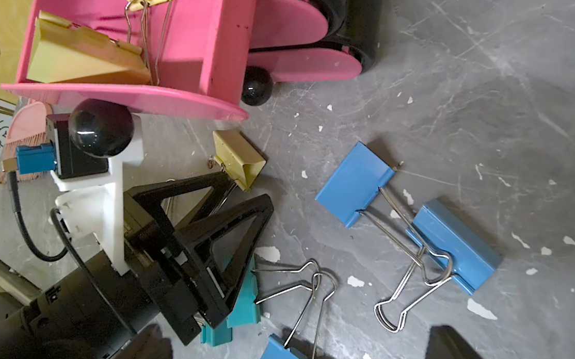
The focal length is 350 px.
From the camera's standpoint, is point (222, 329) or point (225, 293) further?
point (222, 329)

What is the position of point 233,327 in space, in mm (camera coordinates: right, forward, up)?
(-44, 304, -114)

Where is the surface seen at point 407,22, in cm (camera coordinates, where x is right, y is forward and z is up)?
(9.5, 26.3, 11.5)

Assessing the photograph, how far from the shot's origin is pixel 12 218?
52.5 centimetres

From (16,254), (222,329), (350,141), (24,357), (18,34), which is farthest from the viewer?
(18,34)

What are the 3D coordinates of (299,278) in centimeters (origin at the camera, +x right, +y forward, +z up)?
(1.0, 27.9, -7.1)

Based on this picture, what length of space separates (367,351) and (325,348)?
0.103 ft

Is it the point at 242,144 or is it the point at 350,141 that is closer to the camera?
the point at 350,141

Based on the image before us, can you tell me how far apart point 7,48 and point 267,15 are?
657 mm

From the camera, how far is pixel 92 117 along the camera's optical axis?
16.3cm

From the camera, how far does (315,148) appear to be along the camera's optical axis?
288 mm

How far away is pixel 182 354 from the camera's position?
32.7 centimetres

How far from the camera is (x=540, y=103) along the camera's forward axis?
0.702 feet

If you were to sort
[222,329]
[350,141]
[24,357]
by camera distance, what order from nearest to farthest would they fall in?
1. [24,357]
2. [350,141]
3. [222,329]

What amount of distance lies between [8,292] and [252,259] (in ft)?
1.251

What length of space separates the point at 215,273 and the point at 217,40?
16.4cm

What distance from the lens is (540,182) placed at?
210mm

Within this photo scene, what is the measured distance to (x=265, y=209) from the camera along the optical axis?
0.285 meters

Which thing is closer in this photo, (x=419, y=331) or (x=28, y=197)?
(x=419, y=331)

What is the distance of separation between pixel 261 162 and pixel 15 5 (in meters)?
0.625

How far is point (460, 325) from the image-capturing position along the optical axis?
0.223m

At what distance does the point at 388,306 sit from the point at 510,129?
0.443 feet

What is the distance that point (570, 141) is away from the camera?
20.4 centimetres
